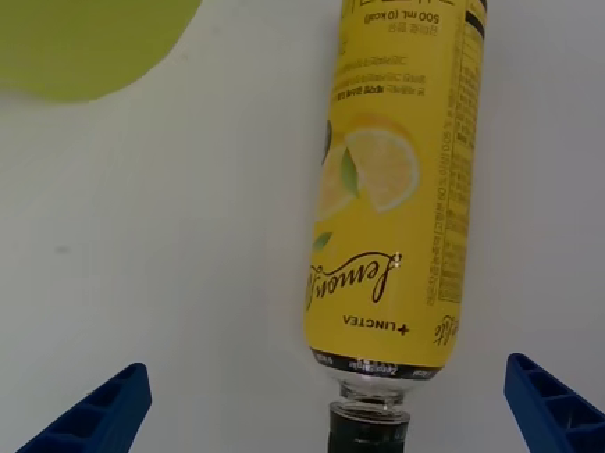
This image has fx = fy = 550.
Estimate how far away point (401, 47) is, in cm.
21.0
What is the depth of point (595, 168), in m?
0.250
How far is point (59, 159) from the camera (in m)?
0.306
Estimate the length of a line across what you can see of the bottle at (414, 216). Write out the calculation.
Physical span ≈ 6.0 cm
Opposite edges: (317, 205), (468, 222)
Apparent span = sqrt((468 - 317)^2 + (222 - 205)^2) = 152 px
